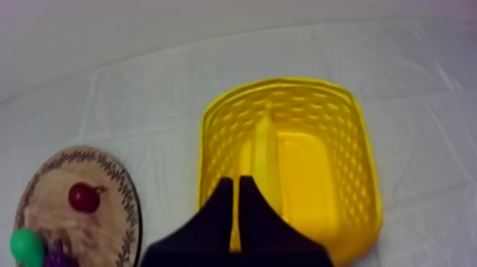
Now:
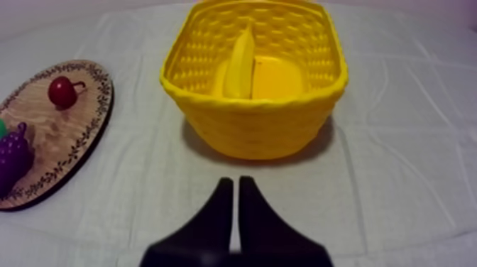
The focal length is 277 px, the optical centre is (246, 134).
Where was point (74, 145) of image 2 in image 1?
[117, 259]
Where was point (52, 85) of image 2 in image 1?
[70, 194]
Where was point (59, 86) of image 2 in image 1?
[78, 196]
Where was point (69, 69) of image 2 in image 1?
[79, 160]
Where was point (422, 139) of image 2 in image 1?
[443, 207]
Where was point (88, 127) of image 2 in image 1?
[125, 240]
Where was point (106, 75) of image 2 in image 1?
[122, 172]
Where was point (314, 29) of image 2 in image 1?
[341, 110]
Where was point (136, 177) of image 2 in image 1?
out of view
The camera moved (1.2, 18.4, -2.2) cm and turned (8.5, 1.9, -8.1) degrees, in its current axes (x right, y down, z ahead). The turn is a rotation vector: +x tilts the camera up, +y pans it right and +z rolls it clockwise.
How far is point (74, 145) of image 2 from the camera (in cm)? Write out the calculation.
Same point in image 1: (117, 259)
Lens distortion: too large to triangulate
Estimated depth ≈ 32.3 cm
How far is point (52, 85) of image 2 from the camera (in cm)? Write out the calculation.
Same point in image 1: (70, 194)
Lens distortion: too large to triangulate
Estimated depth ≈ 35.2 cm
